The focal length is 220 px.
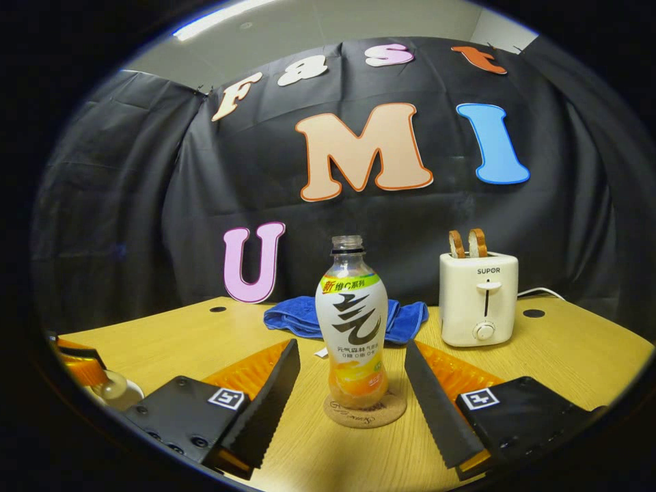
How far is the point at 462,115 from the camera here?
557 mm

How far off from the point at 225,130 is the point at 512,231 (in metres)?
1.410

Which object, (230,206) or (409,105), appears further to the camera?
(230,206)

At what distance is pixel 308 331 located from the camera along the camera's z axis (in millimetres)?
451

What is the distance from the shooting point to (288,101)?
789 millimetres

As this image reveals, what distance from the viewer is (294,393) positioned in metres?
0.238

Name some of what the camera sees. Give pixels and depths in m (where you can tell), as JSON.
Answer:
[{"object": "bottle", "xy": [352, 321], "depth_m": 0.171}, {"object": "coaster", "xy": [365, 416], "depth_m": 0.177}, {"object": "counter", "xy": [567, 355]}]

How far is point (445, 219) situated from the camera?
2.070ft

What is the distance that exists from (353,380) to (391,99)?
971mm

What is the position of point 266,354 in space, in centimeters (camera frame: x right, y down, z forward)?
(-4.3, 8.0, 12.5)

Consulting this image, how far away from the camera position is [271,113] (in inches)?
32.00

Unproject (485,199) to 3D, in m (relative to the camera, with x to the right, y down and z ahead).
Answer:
(0.505, -0.180, 0.564)

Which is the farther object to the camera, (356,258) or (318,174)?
(318,174)

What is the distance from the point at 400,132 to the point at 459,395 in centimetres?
82.9

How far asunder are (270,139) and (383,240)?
2.204ft

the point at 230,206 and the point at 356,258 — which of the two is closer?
the point at 356,258

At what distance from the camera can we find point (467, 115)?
21.59 inches

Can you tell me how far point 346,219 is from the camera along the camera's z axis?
749mm
